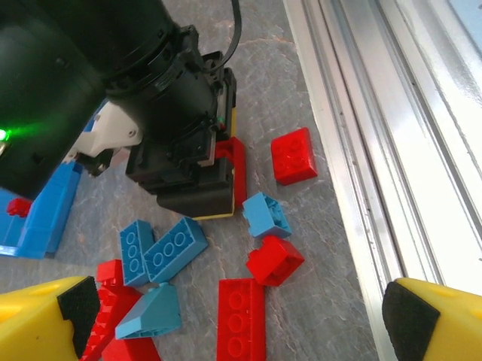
Is the light blue brick @ <179, 246> right of the gripper or left of it? Left.
Along the approach direction, how far must the gripper still advance to reach the light blue brick @ <179, 246>? [cm] 15.5 centimeters.
In this wrist-cam shot, is the red lego @ <291, 150> on the left or the right side of the fingers? Right.
